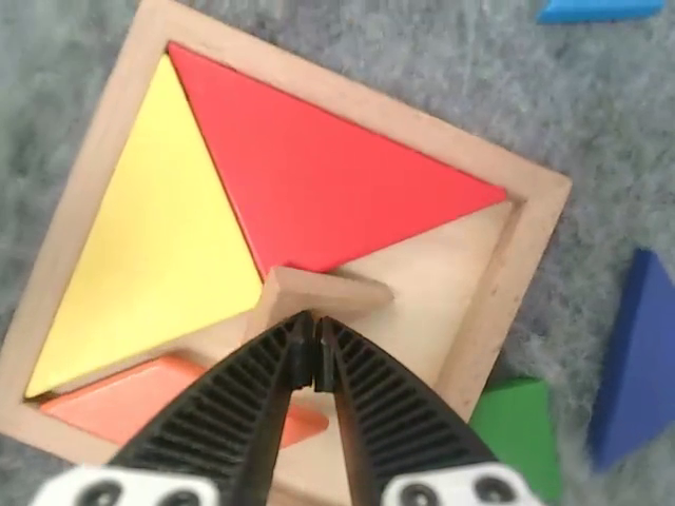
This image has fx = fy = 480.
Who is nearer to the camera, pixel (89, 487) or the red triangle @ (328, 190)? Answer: pixel (89, 487)
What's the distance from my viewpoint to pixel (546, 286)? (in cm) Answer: 14.5
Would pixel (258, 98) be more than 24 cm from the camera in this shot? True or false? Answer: false
